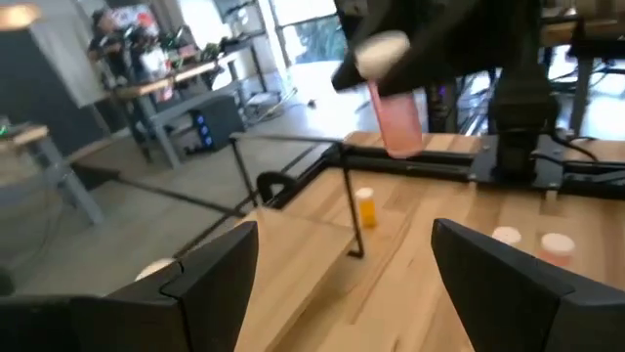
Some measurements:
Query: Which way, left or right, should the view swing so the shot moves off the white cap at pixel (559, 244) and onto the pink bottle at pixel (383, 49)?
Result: left
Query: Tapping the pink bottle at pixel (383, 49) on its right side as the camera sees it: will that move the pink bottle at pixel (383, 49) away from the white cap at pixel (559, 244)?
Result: yes
